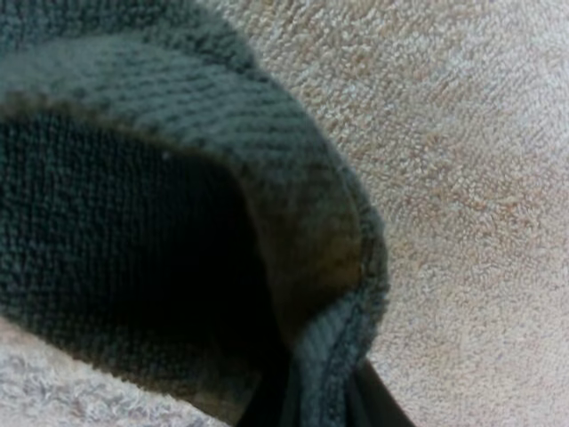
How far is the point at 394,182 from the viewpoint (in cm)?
18.3

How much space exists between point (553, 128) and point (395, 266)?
0.07 meters

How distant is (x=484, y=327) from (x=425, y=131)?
8.6 cm

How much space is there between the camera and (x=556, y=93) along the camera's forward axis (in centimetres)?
18.8

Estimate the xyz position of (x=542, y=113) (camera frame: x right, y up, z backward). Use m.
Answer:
(0.087, 0.038, -0.189)

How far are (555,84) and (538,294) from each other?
8.2cm

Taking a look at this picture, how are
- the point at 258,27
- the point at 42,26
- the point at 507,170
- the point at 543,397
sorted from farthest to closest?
the point at 543,397 → the point at 507,170 → the point at 258,27 → the point at 42,26

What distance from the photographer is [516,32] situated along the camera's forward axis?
178 mm

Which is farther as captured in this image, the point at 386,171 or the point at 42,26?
the point at 386,171

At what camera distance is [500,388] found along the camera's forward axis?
0.23 meters

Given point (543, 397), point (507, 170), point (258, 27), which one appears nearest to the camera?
point (258, 27)

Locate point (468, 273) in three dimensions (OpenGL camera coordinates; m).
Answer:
(0.067, -0.019, -0.204)

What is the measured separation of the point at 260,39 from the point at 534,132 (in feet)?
0.34

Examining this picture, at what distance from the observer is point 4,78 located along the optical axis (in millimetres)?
122

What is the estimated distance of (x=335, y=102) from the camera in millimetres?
167

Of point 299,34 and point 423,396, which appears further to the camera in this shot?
point 423,396

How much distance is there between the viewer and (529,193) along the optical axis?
7.84 inches

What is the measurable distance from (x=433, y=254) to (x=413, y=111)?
0.05 metres

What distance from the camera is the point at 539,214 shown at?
204 millimetres

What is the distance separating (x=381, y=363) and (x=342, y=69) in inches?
4.30

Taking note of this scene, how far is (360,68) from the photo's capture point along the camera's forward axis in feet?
0.55

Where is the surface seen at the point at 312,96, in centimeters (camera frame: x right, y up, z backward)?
(0.7, 3.8, -16.4)

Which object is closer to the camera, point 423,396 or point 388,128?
point 388,128
